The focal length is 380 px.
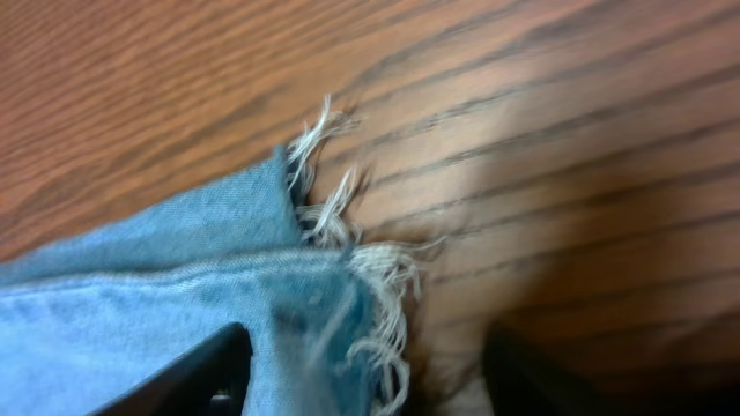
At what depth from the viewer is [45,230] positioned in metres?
0.164

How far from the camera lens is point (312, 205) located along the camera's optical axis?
0.115 meters

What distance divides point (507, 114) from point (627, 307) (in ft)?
0.177

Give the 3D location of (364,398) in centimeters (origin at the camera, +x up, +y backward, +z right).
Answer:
(-5.6, -10.9, -0.1)

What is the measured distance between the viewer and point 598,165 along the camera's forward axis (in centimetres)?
8.7

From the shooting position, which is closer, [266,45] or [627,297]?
[627,297]

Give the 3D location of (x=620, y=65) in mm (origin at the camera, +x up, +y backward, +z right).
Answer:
(32, -84, 57)

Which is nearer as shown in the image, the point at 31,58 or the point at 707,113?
the point at 707,113

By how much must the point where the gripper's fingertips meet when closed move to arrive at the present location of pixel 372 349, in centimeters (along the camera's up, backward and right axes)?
(-0.7, -1.4, 0.2)

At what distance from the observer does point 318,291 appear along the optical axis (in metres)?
0.112

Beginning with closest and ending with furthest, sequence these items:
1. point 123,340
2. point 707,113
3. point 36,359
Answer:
point 707,113 → point 123,340 → point 36,359

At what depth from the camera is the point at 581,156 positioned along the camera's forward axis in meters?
0.088

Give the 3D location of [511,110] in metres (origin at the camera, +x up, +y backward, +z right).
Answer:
(0.024, -0.093, 0.036)

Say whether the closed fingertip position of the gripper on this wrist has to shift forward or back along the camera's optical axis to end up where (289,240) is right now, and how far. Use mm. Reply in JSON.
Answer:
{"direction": "forward", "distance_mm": 22}

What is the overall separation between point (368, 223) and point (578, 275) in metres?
0.056

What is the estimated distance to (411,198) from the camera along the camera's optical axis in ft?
0.341

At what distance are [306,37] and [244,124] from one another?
0.034m

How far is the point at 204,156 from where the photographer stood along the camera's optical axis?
12.9cm

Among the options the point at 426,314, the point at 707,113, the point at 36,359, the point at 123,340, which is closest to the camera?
the point at 707,113

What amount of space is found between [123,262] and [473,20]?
14.9 centimetres

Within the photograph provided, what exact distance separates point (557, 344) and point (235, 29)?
13.2 centimetres

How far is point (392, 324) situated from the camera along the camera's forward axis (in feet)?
0.353

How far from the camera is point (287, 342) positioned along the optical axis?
11.8cm

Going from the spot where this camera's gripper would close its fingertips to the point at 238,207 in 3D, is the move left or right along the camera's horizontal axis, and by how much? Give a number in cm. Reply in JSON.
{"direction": "left", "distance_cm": 4.2}

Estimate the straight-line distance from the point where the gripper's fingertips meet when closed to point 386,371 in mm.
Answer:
20

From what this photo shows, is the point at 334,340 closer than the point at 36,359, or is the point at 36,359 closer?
the point at 334,340
